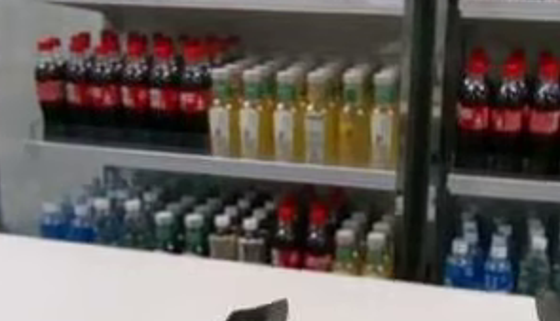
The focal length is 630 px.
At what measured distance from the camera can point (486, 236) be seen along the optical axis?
137.8 centimetres

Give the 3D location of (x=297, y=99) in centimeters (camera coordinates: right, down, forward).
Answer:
(4.2, -13.1, 138.1)

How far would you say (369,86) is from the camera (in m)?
1.350

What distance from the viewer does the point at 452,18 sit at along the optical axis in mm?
1167

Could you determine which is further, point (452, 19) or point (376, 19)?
point (376, 19)

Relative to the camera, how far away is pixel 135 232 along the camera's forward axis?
1.556 meters

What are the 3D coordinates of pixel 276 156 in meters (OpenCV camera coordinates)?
(-0.002, -0.008, 1.401)

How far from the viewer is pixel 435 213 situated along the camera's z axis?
47.75 inches

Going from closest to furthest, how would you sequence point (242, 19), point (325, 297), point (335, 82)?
point (325, 297) < point (335, 82) < point (242, 19)

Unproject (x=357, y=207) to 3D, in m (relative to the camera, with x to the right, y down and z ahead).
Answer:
(0.194, 0.116, 1.533)

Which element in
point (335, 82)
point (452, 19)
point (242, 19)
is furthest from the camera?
point (242, 19)

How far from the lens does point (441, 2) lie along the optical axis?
1.135 m

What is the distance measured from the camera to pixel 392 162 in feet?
4.281

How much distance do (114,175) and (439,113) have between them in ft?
3.397

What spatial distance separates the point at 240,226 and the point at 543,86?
2.459ft

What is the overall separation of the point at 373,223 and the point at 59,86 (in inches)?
30.89

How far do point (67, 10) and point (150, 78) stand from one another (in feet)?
1.805

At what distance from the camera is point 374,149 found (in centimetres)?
132.0

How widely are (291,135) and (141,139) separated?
14.18 inches

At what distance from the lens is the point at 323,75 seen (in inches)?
53.73

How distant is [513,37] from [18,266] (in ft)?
3.878

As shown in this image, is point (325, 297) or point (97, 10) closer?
point (325, 297)

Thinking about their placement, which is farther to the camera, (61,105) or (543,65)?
(61,105)
